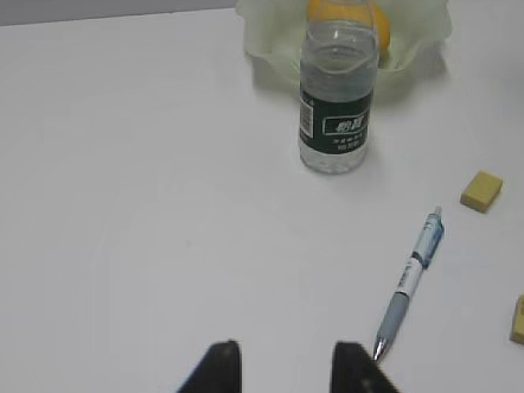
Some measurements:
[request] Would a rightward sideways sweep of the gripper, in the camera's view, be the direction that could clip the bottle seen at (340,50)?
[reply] yes
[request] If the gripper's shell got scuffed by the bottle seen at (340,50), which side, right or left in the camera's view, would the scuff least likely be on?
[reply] left
